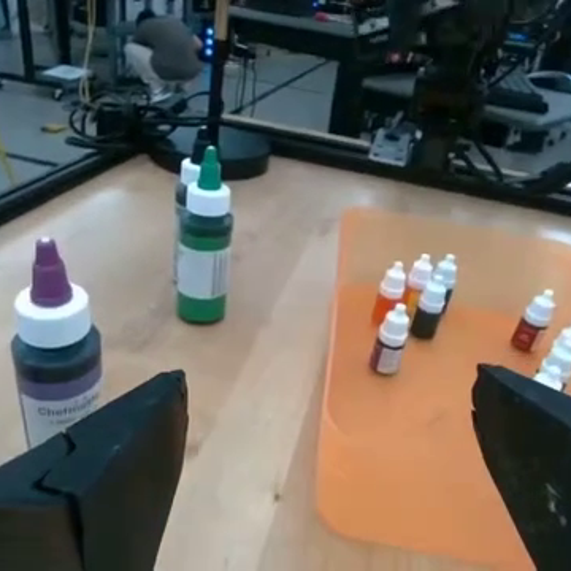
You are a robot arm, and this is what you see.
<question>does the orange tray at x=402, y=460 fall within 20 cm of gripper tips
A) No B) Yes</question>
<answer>B</answer>
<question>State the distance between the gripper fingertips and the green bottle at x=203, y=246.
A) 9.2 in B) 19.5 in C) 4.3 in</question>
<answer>A</answer>
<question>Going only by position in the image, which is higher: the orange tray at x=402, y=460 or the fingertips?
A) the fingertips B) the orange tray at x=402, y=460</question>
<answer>A</answer>
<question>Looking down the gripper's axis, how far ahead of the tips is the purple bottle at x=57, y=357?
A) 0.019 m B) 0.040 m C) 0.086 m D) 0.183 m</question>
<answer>C</answer>
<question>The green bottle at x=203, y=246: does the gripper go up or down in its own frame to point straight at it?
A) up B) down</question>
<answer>B</answer>
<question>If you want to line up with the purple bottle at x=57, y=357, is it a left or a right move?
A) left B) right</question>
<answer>A</answer>
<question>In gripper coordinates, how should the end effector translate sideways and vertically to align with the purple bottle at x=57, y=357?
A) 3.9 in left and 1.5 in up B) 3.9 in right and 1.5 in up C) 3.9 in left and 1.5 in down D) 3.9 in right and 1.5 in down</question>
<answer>C</answer>
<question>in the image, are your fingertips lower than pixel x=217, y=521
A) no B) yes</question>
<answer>A</answer>
